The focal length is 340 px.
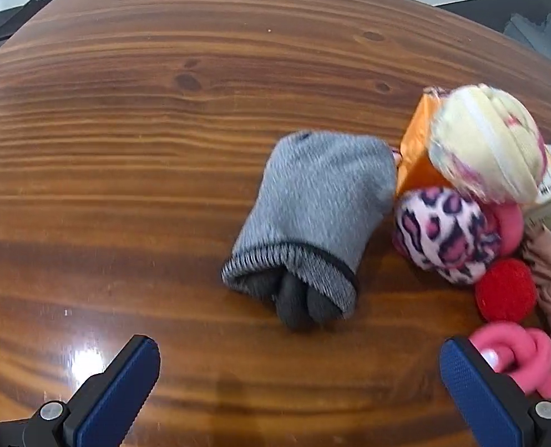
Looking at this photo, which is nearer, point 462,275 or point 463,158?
point 463,158

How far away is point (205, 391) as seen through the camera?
148 mm

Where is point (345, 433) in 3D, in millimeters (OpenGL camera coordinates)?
(33, -103, -141)

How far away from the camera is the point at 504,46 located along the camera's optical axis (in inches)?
17.18

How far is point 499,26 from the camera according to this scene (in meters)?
1.333

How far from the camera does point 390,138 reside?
0.828ft

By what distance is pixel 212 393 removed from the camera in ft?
0.486

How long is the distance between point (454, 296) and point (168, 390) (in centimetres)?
17.1

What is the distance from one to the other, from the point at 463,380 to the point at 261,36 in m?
0.344

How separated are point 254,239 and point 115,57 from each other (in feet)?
0.867

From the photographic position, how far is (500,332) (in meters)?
0.152

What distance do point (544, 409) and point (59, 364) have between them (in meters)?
0.205

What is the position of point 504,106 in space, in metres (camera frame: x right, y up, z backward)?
(0.107, 0.057, -0.129)

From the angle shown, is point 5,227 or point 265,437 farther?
point 5,227

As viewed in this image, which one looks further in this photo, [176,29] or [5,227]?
[176,29]

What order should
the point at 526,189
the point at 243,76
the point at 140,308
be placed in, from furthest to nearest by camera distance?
the point at 243,76
the point at 140,308
the point at 526,189

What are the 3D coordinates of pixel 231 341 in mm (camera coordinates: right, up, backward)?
(-22, -58, -163)

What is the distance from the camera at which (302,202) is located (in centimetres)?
16.0

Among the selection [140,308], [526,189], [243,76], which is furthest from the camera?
[243,76]

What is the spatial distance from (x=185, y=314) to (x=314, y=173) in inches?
3.81

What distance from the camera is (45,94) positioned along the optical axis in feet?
0.829

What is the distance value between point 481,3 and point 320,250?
1921mm

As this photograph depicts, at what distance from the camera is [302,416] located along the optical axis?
14.5 cm
